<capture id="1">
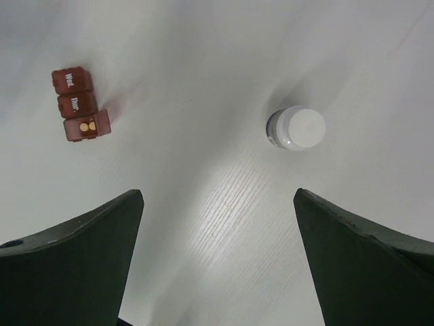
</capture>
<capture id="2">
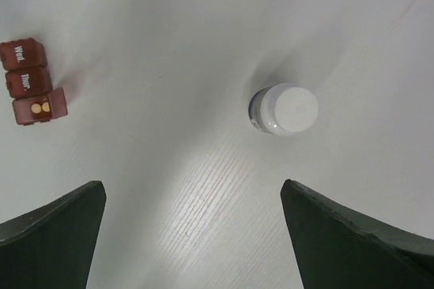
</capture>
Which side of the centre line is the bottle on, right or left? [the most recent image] right
